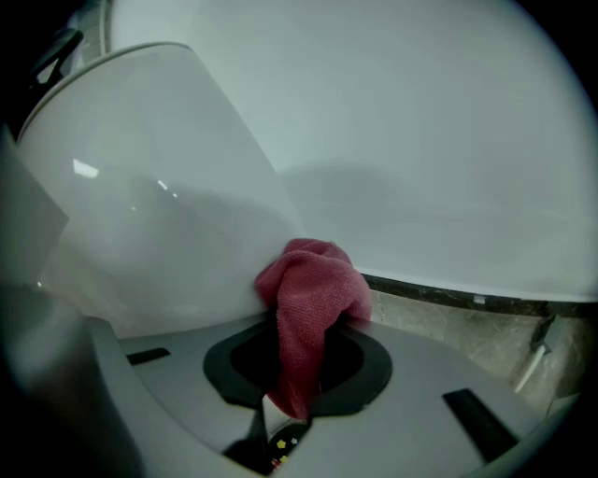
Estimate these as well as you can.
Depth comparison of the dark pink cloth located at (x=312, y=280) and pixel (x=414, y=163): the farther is pixel (x=414, y=163).
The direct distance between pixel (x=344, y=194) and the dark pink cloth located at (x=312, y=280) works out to 21 cm.
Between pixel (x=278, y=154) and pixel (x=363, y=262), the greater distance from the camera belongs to pixel (x=363, y=262).
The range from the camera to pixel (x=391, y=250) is 28 cm.
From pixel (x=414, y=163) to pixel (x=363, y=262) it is 27 cm.
